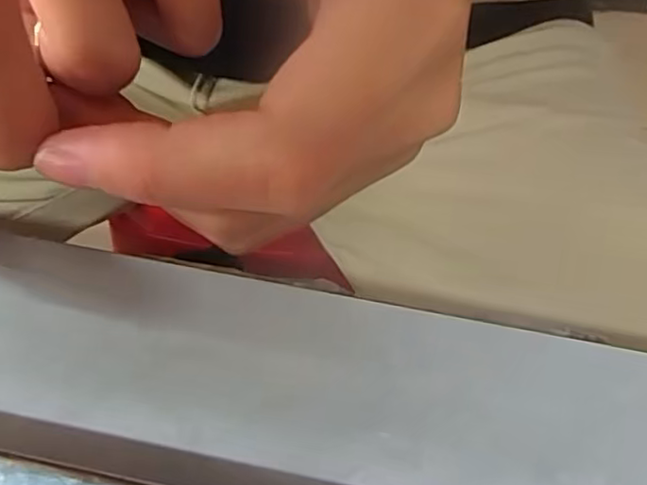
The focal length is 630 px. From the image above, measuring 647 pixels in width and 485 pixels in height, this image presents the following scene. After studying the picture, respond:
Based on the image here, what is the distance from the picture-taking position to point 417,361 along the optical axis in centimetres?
12.6

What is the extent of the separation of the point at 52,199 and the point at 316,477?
307 mm

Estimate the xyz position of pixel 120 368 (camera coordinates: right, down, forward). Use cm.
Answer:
(-4.1, 2.6, 12.1)

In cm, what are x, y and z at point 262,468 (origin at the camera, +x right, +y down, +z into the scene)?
(-1.2, 4.3, 11.5)

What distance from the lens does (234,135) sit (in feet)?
0.315

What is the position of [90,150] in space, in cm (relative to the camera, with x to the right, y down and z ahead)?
(-3.8, -1.4, 9.8)

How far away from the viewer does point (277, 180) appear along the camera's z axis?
0.314ft

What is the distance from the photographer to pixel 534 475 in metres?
0.121

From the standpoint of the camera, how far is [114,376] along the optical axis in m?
0.120

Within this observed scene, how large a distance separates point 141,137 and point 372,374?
6.3cm

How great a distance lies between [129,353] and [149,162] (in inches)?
1.76

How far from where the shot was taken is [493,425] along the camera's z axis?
0.124m

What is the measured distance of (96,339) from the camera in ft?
0.401

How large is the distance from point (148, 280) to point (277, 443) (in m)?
0.043

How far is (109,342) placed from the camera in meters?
0.122

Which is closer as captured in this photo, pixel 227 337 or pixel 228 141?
pixel 228 141

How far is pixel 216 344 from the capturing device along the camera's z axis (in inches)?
4.87

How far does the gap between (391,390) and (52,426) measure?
0.066 metres

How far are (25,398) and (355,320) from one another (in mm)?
67
